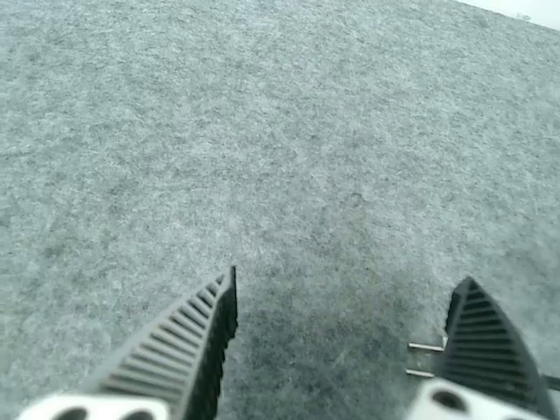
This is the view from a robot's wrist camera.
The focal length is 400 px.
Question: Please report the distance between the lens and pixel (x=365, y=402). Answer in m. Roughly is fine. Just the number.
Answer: 0.16

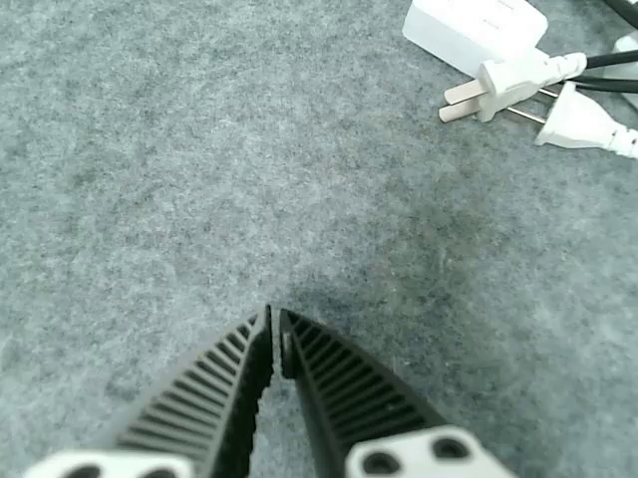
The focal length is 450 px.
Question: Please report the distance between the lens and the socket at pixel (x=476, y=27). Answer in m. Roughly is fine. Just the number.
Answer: 0.16

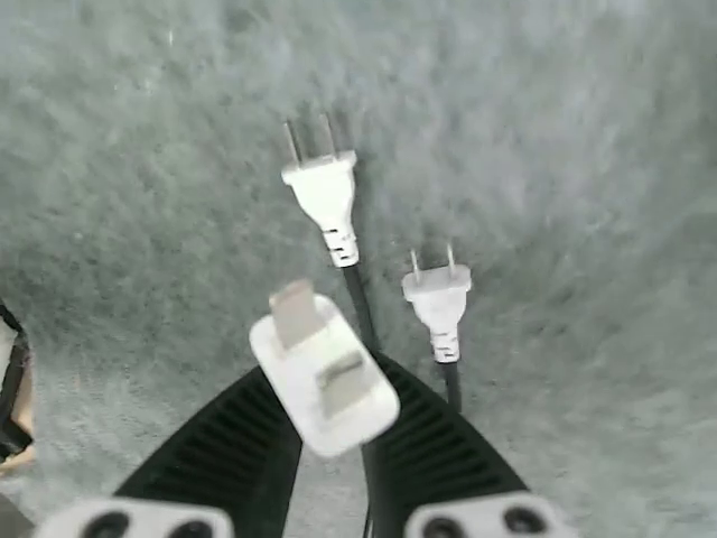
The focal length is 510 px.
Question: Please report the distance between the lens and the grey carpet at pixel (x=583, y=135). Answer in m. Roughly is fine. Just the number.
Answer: 0.17

